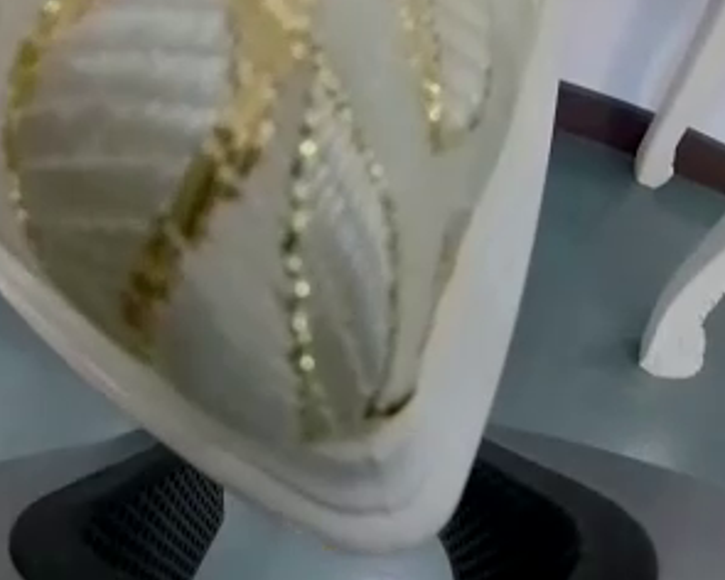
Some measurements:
[INFO] closer one (the spot at pixel (662, 269), the spot at pixel (588, 500)): the spot at pixel (588, 500)
[INFO] lens-to-spot at pixel (598, 129) distance: 61.5 centimetres
[INFO] camera-to-spot at pixel (578, 160) distance: 60.8 centimetres
[INFO] the spot at pixel (588, 500) ↔ the spot at pixel (620, 441) distance: 44.8 centimetres
